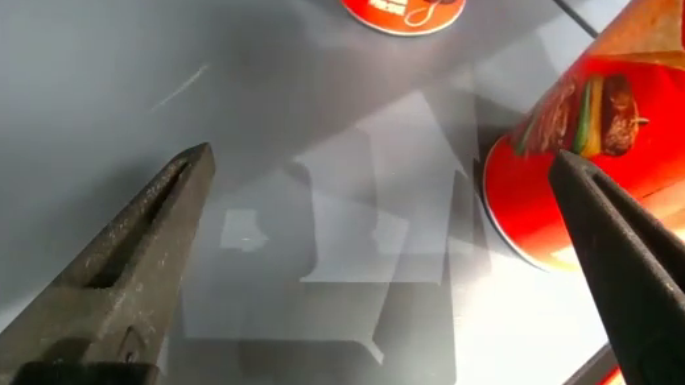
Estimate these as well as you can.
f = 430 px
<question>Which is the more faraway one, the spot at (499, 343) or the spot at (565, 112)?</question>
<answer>the spot at (499, 343)</answer>
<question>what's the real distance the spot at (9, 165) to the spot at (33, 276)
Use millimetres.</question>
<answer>47 mm</answer>
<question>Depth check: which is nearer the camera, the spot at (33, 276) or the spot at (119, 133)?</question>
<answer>the spot at (33, 276)</answer>
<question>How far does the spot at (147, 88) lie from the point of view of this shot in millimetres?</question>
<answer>191 mm</answer>
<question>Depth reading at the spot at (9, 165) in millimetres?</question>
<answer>171 mm</answer>
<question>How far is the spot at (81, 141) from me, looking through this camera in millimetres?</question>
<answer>178 mm</answer>
